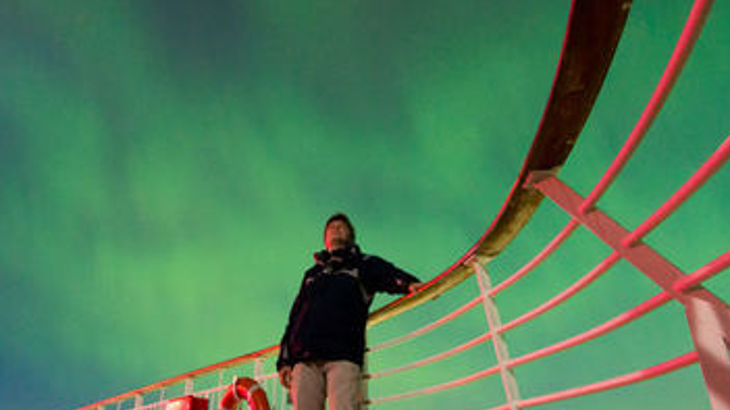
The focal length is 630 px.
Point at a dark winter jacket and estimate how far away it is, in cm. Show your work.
Pixel: (337, 306)
Edge pixels: (281, 367), (379, 259)
Apparent size = √((379 - 281)² + (367 - 259)²) = 146 px
Real size ≈ 80.5 cm
Depth = focal length × real size / apparent size = 630 × 80.5 / 146 = 347.4 cm
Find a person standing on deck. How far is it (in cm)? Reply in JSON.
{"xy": [331, 373], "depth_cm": 327.0}
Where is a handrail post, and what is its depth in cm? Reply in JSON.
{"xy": [510, 390], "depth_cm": 253.4}
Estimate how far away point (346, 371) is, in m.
3.25
